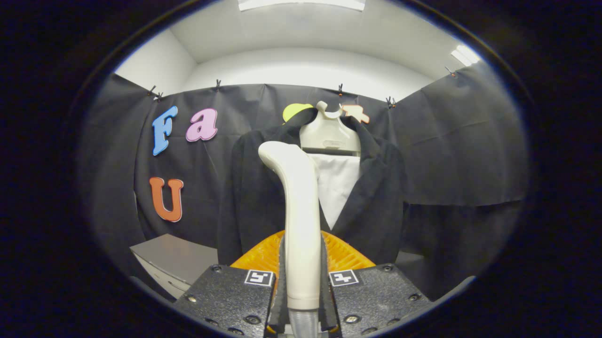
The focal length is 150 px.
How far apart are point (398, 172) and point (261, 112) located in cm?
73.4

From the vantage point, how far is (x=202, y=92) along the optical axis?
0.671 meters

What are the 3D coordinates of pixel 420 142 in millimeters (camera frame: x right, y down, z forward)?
(637, -183, 640)

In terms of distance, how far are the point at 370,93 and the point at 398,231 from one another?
1.085 m

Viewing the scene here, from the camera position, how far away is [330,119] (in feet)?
1.056

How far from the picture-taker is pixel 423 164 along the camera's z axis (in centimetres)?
61.6

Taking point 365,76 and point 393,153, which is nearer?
point 393,153

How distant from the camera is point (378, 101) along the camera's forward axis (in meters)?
0.904

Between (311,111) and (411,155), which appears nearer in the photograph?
(311,111)

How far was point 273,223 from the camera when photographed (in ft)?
0.739

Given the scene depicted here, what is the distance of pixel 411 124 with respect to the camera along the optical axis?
0.702 m

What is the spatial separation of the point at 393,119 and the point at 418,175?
1.637 feet

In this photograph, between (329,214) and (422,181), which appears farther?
(422,181)

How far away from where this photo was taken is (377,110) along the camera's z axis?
0.898 meters

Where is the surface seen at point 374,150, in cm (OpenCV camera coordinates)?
(14.0, -4.8, 28.5)

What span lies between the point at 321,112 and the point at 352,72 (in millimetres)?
956

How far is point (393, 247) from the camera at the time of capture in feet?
0.779
